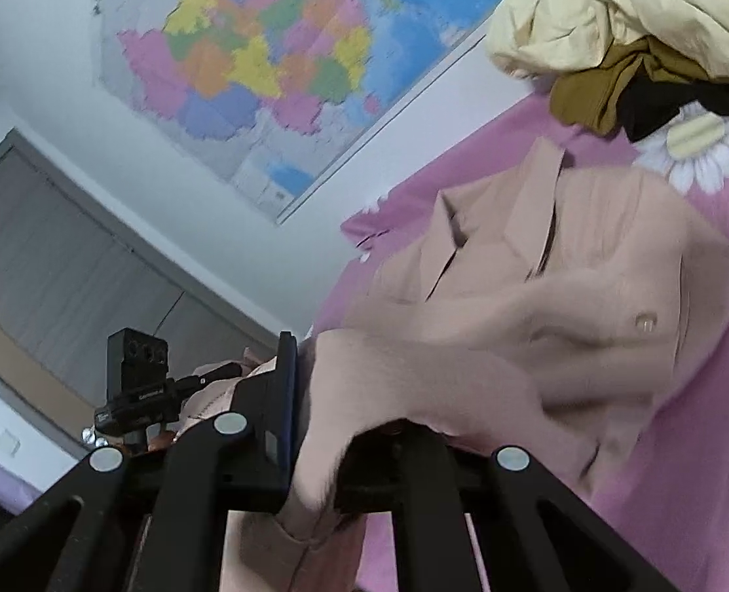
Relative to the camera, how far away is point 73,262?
1.29 m

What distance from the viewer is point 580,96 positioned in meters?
0.30

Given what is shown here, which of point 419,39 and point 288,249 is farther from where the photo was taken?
point 288,249

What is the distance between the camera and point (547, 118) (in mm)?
435

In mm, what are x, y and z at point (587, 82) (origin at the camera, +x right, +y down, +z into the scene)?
(211, -180, 285)

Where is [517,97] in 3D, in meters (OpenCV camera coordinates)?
(0.204, -0.242, 0.443)

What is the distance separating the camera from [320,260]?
1.05 m

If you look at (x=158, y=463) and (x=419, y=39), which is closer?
(x=158, y=463)

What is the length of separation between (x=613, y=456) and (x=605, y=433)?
0.053 ft

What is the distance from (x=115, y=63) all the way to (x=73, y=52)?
0.18 metres

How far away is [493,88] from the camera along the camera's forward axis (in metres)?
0.45

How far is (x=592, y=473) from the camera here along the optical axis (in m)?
0.20

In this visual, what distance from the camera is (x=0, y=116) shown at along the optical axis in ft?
3.61

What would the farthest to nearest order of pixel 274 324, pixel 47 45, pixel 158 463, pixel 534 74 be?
1. pixel 274 324
2. pixel 47 45
3. pixel 534 74
4. pixel 158 463

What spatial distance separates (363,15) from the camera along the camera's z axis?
1.411 ft

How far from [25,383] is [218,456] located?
164.1cm

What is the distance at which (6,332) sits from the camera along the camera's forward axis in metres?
1.10

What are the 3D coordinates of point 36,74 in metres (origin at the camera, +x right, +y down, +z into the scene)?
(-1.028, -0.686, 0.811)

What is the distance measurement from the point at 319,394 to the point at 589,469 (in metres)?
0.20

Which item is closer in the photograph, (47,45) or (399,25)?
(399,25)

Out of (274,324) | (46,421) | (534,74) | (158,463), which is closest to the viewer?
(158,463)

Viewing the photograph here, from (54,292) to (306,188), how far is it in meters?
1.19

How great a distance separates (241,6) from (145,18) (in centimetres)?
24.0
